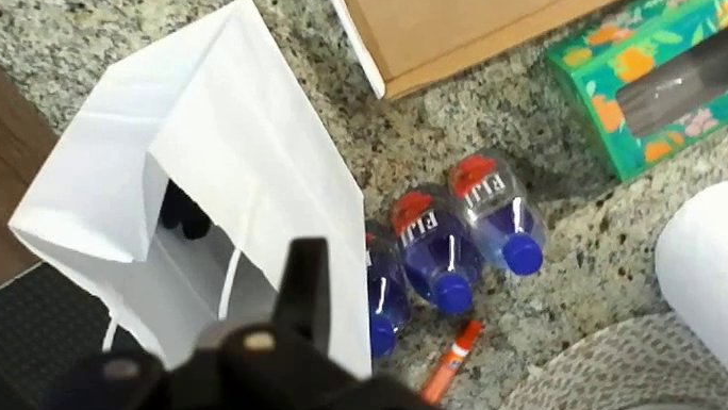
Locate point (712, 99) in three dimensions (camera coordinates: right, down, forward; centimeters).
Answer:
(31.4, -9.5, 68.6)

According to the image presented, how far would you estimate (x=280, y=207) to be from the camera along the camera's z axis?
53.2cm

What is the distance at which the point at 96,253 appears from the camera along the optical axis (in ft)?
1.43

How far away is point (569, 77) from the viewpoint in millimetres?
679

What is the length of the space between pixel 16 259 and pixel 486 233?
1390 millimetres

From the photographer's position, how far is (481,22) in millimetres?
732

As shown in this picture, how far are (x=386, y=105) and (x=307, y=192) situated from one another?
0.622ft

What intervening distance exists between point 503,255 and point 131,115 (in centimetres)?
31.3

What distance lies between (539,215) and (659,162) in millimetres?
122

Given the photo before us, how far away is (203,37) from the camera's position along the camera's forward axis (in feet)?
2.14

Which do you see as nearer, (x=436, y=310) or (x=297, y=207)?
(x=297, y=207)

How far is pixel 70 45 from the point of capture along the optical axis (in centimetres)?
71.7

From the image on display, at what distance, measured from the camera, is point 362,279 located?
64.8cm

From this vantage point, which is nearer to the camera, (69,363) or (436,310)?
(436,310)

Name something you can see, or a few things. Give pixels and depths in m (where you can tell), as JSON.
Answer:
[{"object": "socks", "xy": [184, 213]}, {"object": "orange marker", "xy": [448, 362], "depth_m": 0.736}, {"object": "bag", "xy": [269, 141], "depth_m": 0.582}]

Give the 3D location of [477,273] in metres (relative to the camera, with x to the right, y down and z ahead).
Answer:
(0.101, 0.060, 0.688)

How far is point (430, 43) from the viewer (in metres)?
0.74

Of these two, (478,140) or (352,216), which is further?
(478,140)
